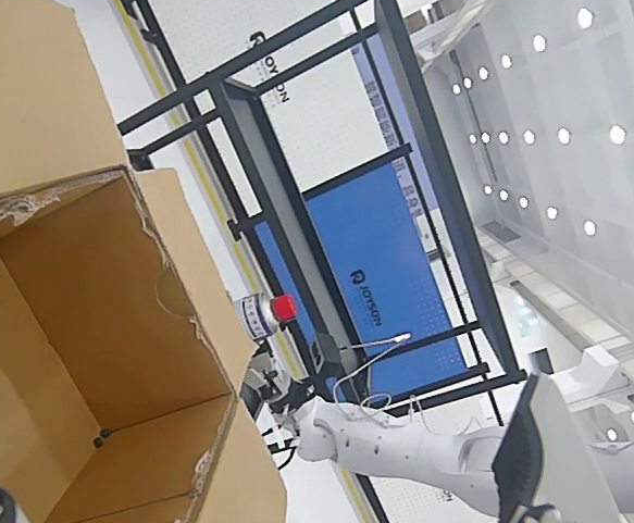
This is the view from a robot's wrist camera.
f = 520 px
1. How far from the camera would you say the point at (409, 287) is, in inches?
129 inches
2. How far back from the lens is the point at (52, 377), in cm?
46 centimetres
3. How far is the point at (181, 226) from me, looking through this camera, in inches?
20 inches
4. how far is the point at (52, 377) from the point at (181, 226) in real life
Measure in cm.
19 centimetres
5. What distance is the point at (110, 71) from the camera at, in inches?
101 inches
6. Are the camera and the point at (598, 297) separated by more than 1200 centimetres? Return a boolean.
False
